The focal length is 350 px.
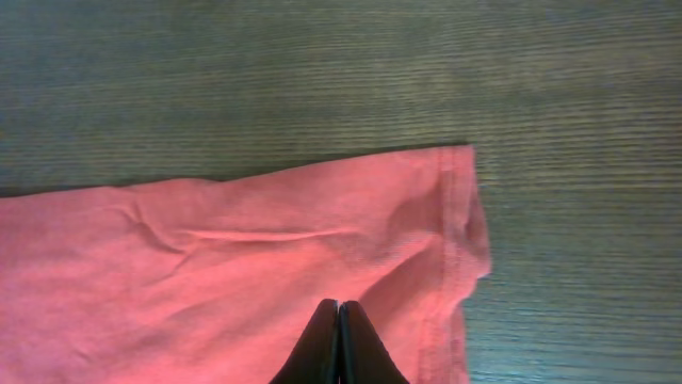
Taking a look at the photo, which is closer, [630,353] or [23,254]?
[630,353]

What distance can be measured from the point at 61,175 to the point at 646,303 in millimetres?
299

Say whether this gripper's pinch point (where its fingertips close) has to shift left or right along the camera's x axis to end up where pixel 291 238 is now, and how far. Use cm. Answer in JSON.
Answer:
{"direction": "left", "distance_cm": 2.3}

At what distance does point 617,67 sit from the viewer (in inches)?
6.51

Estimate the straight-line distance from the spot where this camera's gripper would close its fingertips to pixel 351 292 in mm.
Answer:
74

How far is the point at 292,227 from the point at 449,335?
0.295 ft

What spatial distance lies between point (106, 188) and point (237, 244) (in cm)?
7.9

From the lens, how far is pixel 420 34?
6.93 inches

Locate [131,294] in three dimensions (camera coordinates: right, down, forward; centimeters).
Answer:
(-10.7, 5.4, 17.7)

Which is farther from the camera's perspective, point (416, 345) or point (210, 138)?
point (210, 138)

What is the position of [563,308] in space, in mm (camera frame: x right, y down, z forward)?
(103, 54, 157)

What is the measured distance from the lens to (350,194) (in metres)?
0.171

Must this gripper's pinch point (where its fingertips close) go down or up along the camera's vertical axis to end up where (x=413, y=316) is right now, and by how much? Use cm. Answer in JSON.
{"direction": "down", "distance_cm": 2.4}

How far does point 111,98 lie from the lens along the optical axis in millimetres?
189

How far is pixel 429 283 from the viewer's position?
164mm

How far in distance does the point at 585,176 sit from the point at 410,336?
11.2 centimetres

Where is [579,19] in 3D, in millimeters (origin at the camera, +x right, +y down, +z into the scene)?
(119, -84, 169)

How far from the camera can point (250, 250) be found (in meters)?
0.174

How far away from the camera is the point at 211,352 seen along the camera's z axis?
171mm

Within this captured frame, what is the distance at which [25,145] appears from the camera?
0.629 feet

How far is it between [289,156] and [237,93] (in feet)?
0.146

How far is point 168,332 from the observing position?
0.174m

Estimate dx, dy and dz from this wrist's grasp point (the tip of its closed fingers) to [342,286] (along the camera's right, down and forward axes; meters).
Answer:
(0.002, 0.011, 0.073)

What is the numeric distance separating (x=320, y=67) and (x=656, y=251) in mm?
181
